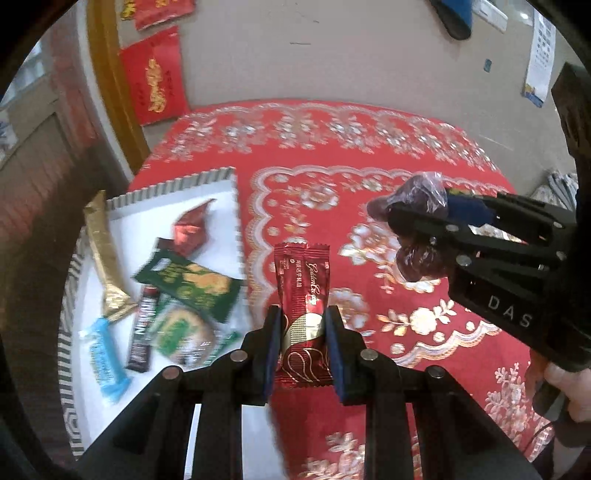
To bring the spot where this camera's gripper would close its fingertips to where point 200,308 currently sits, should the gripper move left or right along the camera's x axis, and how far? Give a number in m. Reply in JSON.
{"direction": "left", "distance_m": 0.082}

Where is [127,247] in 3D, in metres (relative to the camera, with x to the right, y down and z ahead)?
(-0.216, -0.007, 0.223)

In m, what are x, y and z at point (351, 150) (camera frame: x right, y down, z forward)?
(0.086, -0.174, 0.349)

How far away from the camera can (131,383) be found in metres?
0.145

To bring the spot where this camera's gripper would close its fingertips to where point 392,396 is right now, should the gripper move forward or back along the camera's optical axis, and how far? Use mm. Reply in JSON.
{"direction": "back", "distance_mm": 74}

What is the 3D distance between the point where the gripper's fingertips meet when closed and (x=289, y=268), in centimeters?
2.7

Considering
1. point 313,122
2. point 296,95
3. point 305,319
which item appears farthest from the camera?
point 296,95

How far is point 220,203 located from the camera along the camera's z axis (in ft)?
0.862

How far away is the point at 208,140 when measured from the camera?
1.161 feet

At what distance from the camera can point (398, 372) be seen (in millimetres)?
67

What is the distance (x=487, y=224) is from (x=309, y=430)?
0.206 m

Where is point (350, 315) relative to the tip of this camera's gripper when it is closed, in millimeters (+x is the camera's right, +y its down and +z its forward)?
(46, 22, 72)

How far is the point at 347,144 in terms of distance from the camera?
358 millimetres

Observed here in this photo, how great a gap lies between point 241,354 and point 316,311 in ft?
0.168

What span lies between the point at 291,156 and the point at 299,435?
1.161ft

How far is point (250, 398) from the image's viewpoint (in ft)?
0.217

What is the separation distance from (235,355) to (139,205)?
0.897ft

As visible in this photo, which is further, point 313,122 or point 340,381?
point 313,122

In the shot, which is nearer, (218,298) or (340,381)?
(340,381)

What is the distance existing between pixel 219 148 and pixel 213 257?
21.8cm

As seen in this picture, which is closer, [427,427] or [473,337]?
[427,427]

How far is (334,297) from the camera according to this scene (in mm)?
212

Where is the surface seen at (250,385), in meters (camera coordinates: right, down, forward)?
(-0.018, 0.047, 0.069)

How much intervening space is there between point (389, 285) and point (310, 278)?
12.8 centimetres

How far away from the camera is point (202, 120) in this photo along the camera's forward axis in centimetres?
40.8

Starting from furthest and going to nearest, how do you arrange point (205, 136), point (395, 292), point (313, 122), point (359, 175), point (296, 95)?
point (296, 95) → point (313, 122) → point (205, 136) → point (359, 175) → point (395, 292)

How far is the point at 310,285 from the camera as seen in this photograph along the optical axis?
0.418ft
